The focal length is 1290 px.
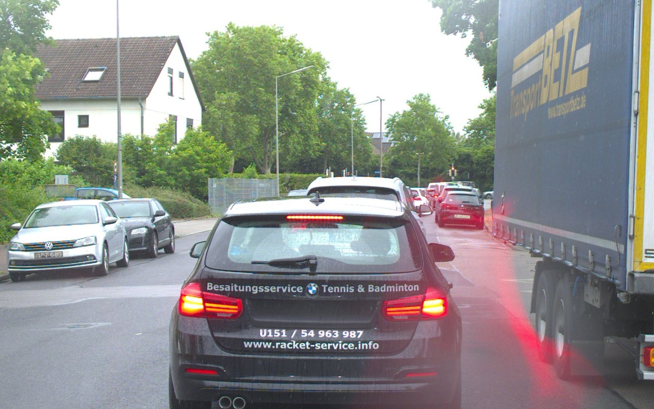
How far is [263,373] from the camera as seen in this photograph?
702 centimetres

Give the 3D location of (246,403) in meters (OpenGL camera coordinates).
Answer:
(-0.44, -1.07, -7.00)

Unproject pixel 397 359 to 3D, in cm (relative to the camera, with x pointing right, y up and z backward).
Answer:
(39, -84, -702)

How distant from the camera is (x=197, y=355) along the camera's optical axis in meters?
7.03

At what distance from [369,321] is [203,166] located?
58372 millimetres

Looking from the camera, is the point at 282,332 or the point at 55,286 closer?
the point at 282,332

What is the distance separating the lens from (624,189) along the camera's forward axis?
24.2 feet

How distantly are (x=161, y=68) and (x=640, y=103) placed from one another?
65.5 m

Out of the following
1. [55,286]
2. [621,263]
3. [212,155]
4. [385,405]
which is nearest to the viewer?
[385,405]

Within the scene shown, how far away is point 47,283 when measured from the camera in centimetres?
2150

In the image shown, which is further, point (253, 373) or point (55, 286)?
point (55, 286)

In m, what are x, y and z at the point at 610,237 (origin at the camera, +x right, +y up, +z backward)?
(1.65, -0.19, -7.49)

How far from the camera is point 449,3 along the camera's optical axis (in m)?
40.8

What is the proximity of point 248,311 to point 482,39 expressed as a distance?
33428mm

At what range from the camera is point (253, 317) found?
23.0 feet

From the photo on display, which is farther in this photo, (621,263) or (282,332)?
(621,263)

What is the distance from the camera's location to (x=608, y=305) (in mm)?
8842

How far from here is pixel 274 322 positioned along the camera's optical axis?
6.71 metres

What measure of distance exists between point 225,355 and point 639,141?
259cm

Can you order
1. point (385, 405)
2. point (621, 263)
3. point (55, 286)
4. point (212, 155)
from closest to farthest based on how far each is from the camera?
point (385, 405) < point (621, 263) < point (55, 286) < point (212, 155)

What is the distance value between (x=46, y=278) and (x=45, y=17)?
60.4ft

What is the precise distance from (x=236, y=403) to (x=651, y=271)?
7.96 feet

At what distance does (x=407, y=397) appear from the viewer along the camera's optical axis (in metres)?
7.03
